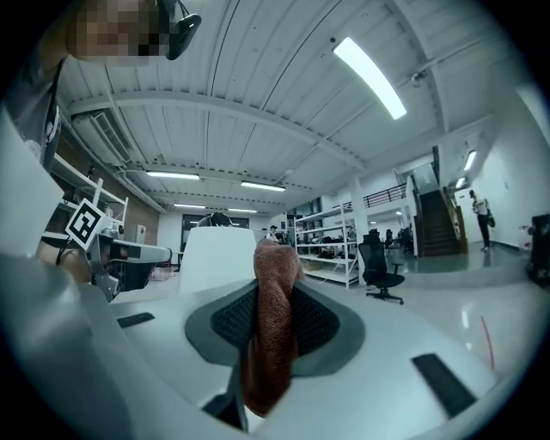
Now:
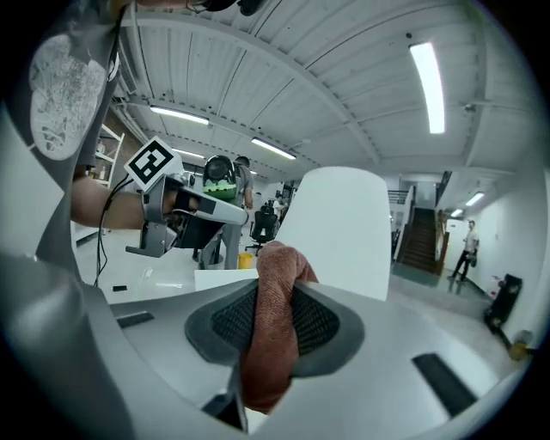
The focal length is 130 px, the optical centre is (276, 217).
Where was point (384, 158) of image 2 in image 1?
[367, 162]
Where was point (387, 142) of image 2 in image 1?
[362, 146]
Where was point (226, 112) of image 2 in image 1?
[212, 164]
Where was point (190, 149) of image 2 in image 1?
[192, 202]
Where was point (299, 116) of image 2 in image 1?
[274, 152]
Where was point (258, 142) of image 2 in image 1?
[247, 184]
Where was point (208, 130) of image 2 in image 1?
[202, 183]
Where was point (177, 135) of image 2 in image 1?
[177, 191]
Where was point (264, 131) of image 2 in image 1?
[250, 173]
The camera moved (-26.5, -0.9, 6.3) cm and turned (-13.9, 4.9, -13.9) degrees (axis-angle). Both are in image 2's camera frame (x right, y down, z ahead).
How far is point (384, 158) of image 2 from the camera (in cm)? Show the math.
Same point in image 1: (367, 162)
Lens distortion: too large to triangulate
Estimated depth ≈ 239.0 cm
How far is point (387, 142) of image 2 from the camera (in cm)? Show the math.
Same point in image 1: (362, 146)
Lens distortion: too large to triangulate
Estimated depth ≈ 188.5 cm
